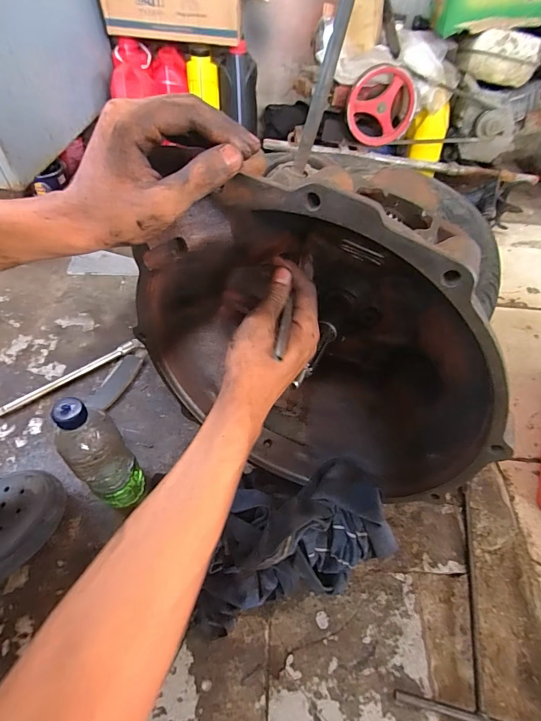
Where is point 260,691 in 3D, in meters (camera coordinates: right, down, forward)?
(-0.012, 0.382, 0.421)

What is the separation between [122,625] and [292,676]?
1.124 ft

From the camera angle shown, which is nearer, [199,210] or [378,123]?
[199,210]

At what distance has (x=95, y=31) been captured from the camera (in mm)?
1051

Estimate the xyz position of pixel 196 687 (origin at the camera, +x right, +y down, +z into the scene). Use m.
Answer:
(-0.085, 0.377, 0.420)

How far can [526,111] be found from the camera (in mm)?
1054

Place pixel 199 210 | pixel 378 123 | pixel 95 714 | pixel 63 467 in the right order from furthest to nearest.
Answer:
pixel 378 123 → pixel 63 467 → pixel 199 210 → pixel 95 714

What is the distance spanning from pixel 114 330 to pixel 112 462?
0.38 m

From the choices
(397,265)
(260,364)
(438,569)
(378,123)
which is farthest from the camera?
(378,123)

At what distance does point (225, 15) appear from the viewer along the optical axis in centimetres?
95.5

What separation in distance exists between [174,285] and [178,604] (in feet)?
0.95

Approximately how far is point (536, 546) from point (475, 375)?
1.262ft

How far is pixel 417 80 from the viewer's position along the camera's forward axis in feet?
3.20

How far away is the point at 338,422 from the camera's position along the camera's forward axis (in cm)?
48.5

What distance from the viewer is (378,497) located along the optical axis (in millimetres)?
403

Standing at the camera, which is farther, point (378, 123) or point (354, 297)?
point (378, 123)

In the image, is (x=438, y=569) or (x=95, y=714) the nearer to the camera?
(x=95, y=714)

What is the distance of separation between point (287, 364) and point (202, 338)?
20.3 cm

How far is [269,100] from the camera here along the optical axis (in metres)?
1.32

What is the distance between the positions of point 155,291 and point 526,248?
110.1 centimetres

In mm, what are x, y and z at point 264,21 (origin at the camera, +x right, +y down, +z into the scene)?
(-19, -1041, 1117)

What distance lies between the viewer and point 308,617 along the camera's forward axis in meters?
0.47

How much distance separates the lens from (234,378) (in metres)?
0.29
